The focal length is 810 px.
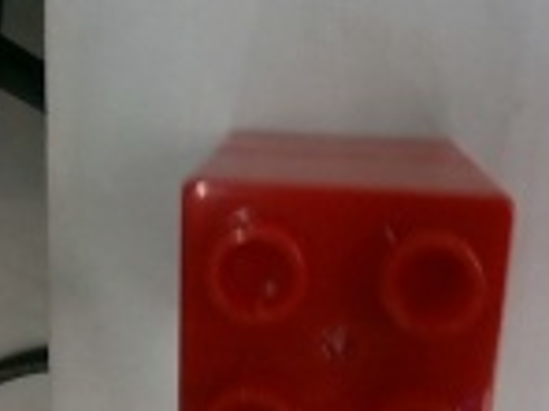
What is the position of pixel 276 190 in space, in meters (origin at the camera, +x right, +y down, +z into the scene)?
(0.000, -0.001, 0.075)

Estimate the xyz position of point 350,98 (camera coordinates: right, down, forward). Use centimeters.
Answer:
(1.0, -1.4, 11.0)

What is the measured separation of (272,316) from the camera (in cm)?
7.5

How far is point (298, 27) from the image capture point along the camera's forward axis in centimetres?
10.9

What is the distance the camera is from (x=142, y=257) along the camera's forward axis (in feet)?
0.38

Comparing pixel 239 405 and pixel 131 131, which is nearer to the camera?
pixel 239 405

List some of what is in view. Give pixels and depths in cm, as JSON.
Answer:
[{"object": "red brick", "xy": [343, 335], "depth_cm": 7.7}]

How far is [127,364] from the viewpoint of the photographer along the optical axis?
118 millimetres

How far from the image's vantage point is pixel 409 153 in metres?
0.10

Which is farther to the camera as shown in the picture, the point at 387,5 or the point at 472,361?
the point at 387,5

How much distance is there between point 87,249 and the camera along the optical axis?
115mm

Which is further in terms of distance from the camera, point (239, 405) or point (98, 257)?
point (98, 257)

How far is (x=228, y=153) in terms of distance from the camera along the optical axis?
94 mm

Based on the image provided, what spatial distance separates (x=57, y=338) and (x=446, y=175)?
0.06m

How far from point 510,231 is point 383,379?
0.02 m

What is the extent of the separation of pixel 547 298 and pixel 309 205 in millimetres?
56

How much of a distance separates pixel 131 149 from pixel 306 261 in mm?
45

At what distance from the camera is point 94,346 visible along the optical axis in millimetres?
118
